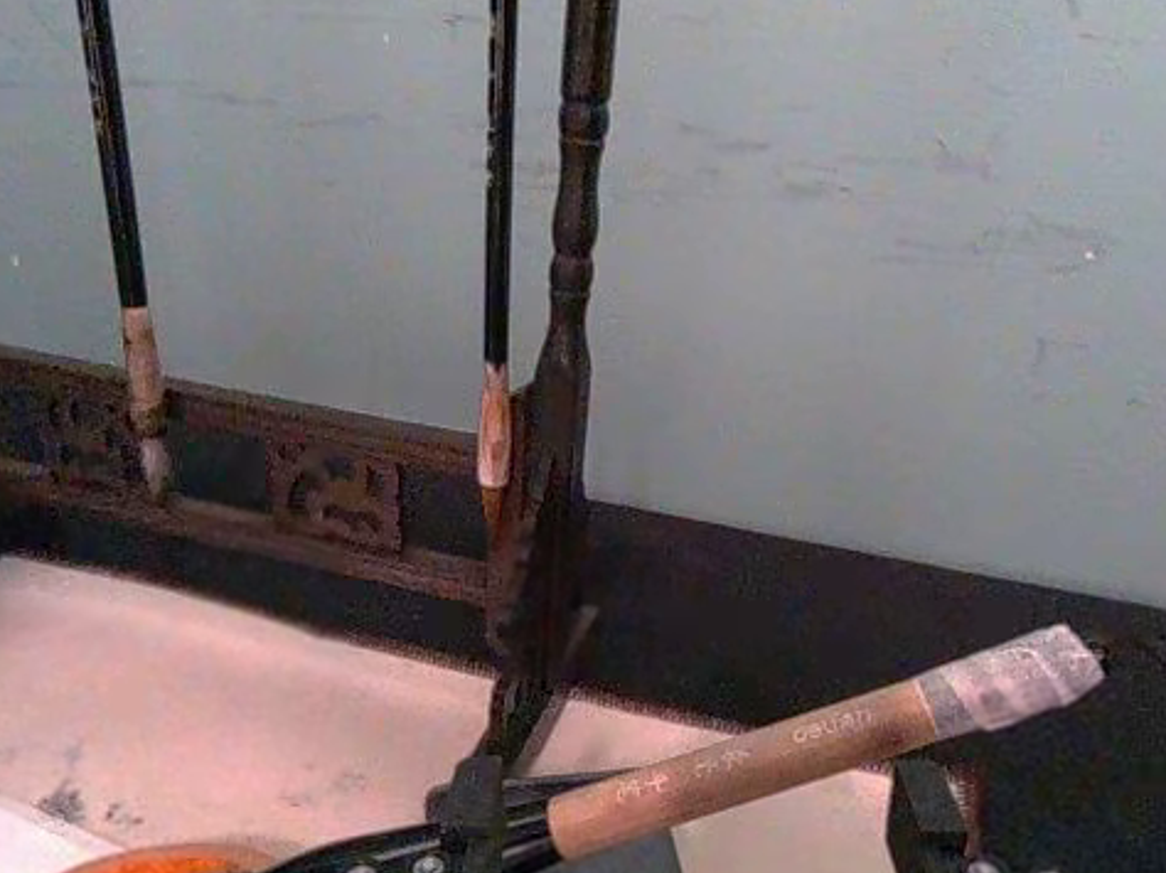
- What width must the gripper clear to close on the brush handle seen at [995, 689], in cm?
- Approx. 1.2 cm
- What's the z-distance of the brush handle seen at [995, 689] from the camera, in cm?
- Approx. 18.5 cm
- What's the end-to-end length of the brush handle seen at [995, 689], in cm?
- Approx. 11.3 cm
